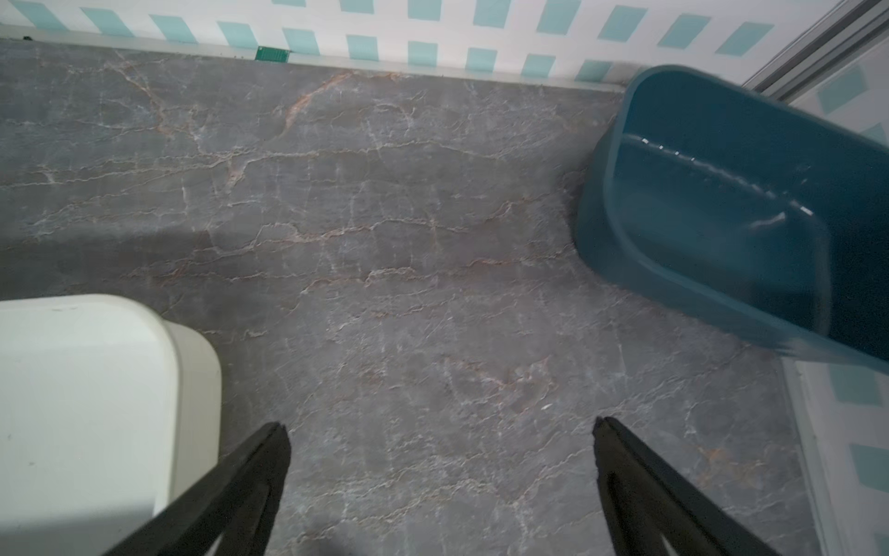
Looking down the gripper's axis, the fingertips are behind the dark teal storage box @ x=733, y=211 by 22.3 cm.
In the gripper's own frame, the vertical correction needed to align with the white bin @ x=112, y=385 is 7.0 cm down.
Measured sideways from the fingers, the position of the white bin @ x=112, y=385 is 22.0 cm left.
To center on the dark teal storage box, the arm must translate right.
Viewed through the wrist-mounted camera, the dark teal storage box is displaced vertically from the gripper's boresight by 0.3 cm up.
